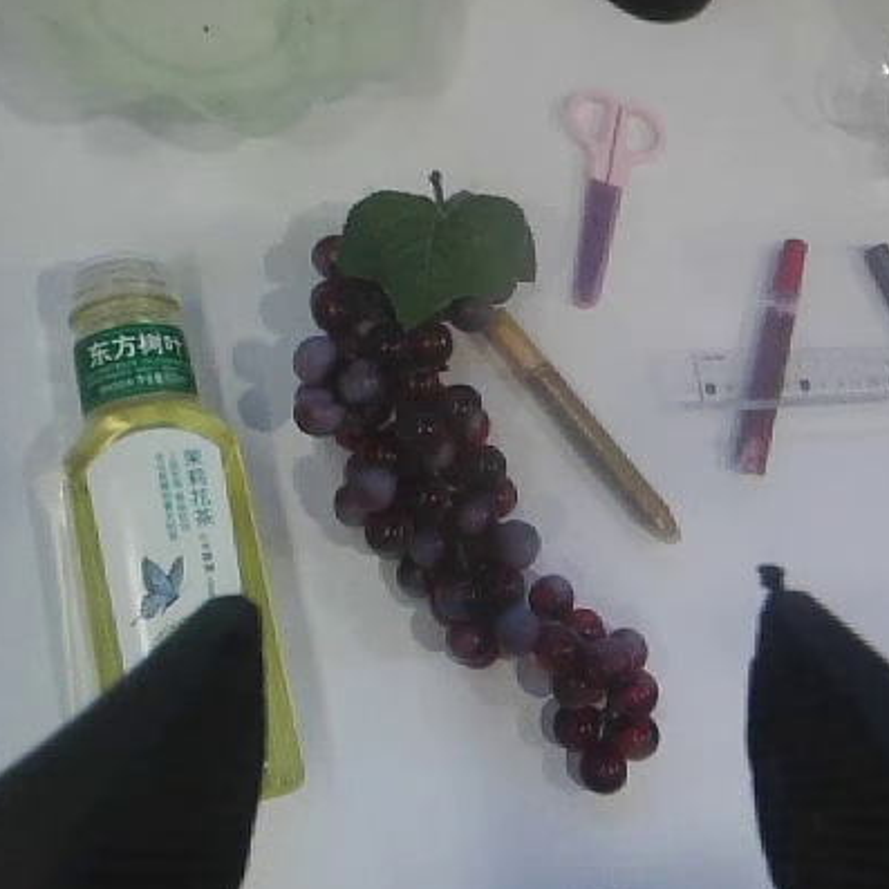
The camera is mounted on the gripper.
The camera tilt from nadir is 23 degrees.
